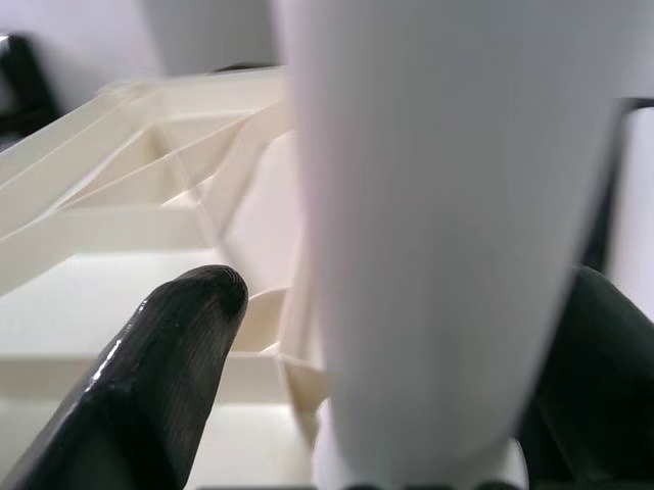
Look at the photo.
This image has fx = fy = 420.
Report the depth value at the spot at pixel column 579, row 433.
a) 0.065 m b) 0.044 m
a) 0.065 m
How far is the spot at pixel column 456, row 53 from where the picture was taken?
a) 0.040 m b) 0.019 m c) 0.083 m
a) 0.040 m
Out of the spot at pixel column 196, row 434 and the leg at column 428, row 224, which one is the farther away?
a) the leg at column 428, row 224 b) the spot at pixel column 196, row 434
b) the spot at pixel column 196, row 434
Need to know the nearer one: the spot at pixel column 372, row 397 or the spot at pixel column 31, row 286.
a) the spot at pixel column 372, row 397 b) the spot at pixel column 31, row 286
a) the spot at pixel column 372, row 397
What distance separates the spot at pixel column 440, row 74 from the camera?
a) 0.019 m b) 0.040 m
b) 0.040 m
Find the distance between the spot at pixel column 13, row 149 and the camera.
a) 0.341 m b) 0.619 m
a) 0.341 m
